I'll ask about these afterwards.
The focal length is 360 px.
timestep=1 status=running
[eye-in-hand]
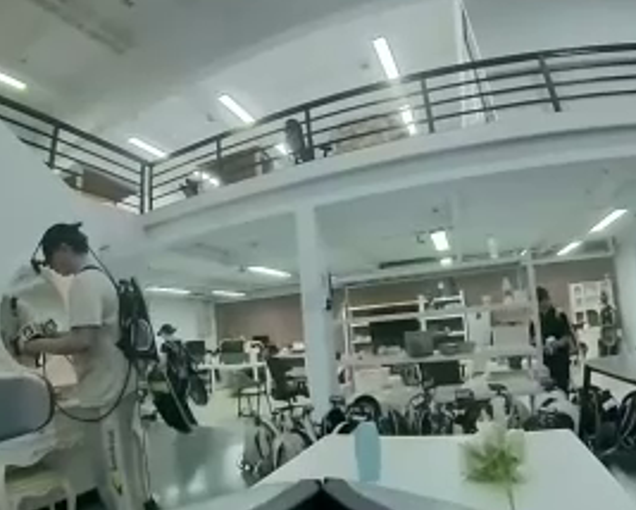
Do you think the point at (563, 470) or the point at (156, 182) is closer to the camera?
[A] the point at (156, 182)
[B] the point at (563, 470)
[B] the point at (563, 470)
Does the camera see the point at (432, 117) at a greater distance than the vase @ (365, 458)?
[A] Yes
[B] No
[A] Yes
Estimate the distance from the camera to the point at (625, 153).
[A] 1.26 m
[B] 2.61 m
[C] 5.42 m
[B] 2.61 m
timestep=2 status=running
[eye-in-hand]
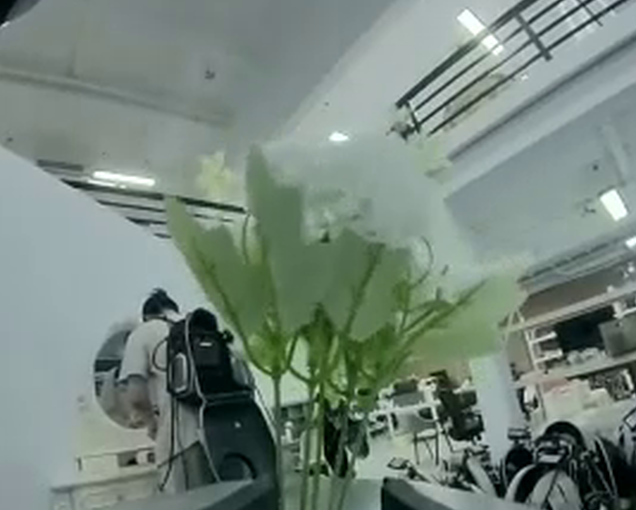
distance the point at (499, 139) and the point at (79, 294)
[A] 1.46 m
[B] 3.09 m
[B] 3.09 m
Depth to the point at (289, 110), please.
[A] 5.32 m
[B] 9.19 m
[A] 5.32 m
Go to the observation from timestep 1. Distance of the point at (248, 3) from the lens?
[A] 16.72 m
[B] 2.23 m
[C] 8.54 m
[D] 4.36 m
[D] 4.36 m
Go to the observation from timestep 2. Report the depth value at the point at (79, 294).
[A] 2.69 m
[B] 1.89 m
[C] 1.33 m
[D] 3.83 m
[B] 1.89 m
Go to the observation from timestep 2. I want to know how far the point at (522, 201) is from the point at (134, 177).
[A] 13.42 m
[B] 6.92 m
[B] 6.92 m
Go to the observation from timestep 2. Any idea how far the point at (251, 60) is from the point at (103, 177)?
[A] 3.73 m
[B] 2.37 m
[A] 3.73 m
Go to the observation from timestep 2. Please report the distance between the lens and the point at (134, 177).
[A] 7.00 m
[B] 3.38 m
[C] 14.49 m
[A] 7.00 m
